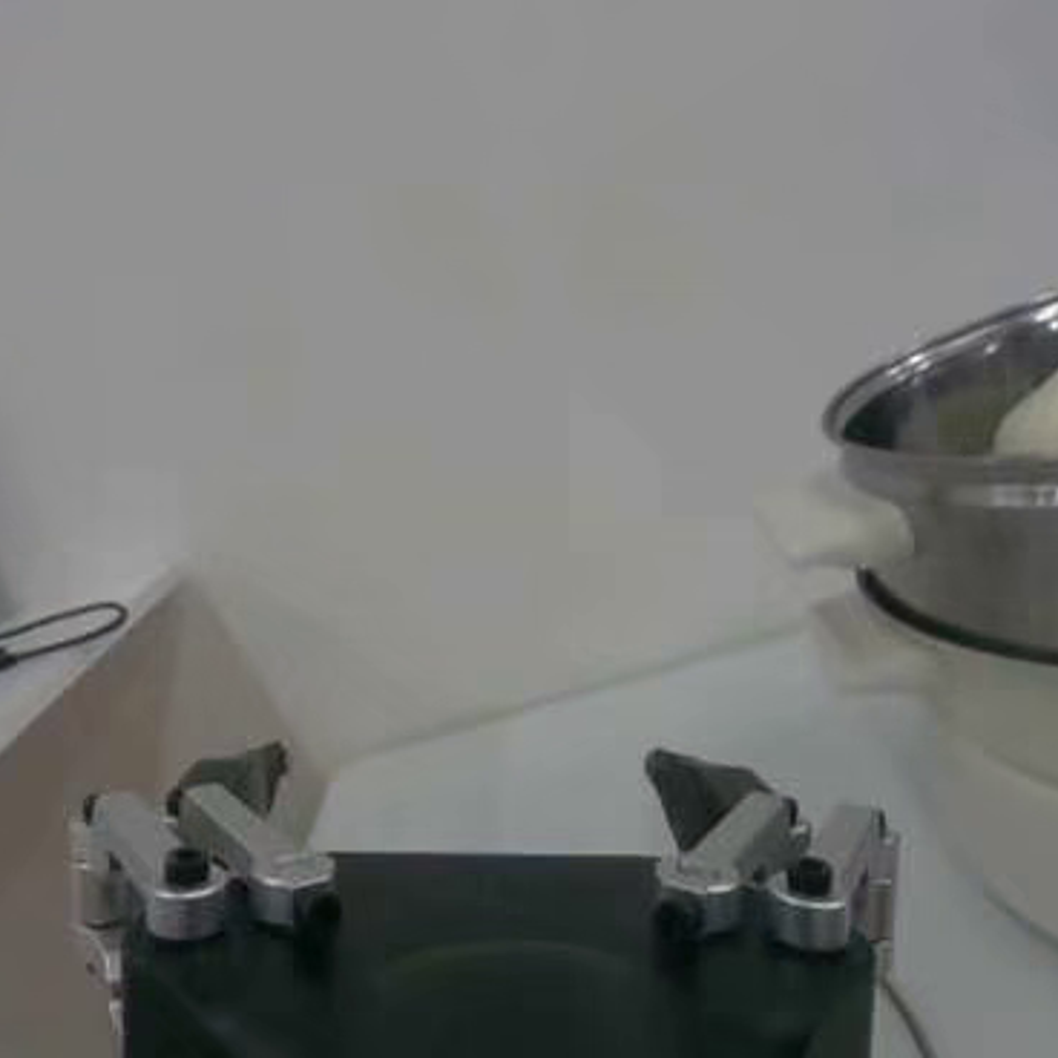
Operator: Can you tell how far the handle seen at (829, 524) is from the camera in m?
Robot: About 0.375 m from the camera.
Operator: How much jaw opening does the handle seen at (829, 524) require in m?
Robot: It measures about 0.060 m.
